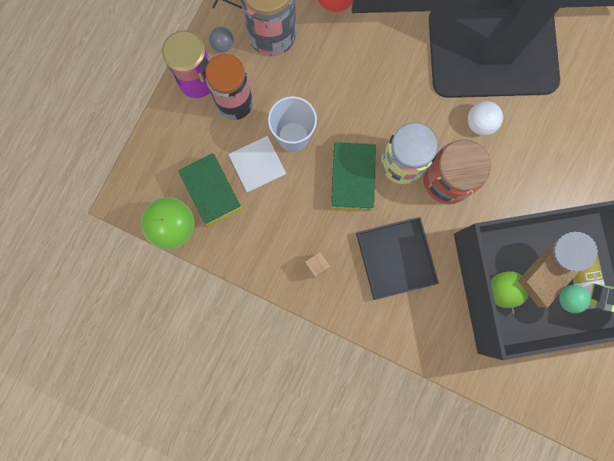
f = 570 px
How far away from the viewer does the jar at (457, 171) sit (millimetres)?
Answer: 864 mm
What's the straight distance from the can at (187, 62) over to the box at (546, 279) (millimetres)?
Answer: 639 mm
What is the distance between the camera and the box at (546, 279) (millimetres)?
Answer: 873 mm
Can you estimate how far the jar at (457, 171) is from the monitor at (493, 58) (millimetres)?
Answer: 242 mm
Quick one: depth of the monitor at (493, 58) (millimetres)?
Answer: 964 mm
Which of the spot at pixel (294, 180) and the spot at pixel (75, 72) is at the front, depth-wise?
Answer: the spot at pixel (294, 180)
